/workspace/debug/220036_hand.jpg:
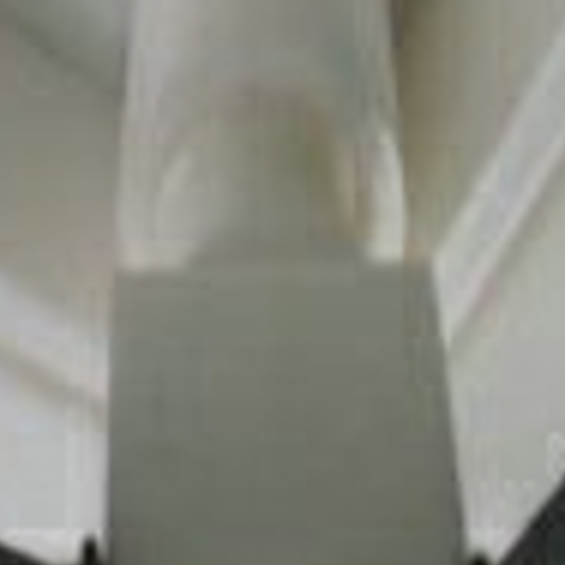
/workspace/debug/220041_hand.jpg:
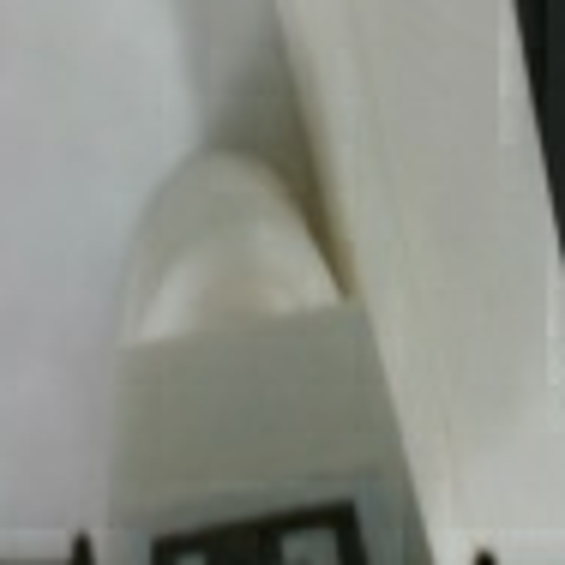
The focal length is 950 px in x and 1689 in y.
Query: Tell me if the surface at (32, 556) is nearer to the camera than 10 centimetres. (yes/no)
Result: No
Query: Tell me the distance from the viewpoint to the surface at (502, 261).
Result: 13.3 centimetres
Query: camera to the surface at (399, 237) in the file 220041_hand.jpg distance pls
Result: 13.0 centimetres
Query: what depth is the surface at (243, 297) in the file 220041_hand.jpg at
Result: 12.7 centimetres
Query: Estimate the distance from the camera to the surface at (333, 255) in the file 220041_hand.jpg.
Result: 14.1 centimetres
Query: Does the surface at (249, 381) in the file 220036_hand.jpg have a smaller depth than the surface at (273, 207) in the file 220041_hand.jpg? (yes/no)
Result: Yes
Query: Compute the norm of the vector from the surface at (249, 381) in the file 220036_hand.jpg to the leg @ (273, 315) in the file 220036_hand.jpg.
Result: 0.4 centimetres
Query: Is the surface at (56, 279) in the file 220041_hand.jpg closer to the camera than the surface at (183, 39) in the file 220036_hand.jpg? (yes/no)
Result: No
